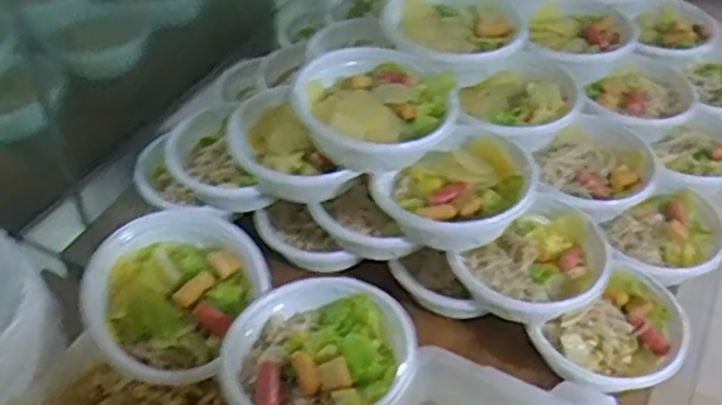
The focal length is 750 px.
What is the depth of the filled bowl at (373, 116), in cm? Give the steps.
Edge pixels: (293, 108), (457, 108)
Actual span ≈ 17.5 cm
Span in pixels = 457 - 293 = 164 px
Distance = focal length * actual span / span in pixels = 750 * 17.5 / 164 = 80.0 cm
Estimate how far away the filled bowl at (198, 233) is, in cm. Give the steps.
Edge pixels: (79, 287), (271, 287)
Actual span ≈ 19.0 cm
Span in pixels = 271 - 79 = 192 px
Distance = focal length * actual span / span in pixels = 750 * 19.0 / 192 = 74.2 cm
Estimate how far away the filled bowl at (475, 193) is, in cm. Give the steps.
Edge pixels: (398, 226), (529, 154)
Actual span ≈ 15.8 cm
Span in pixels = sqrt((529 - 398)^2 + (226 - 154)^2) = 149 px
Distance = focal length * actual span / span in pixels = 750 * 15.8 / 149 = 79.5 cm
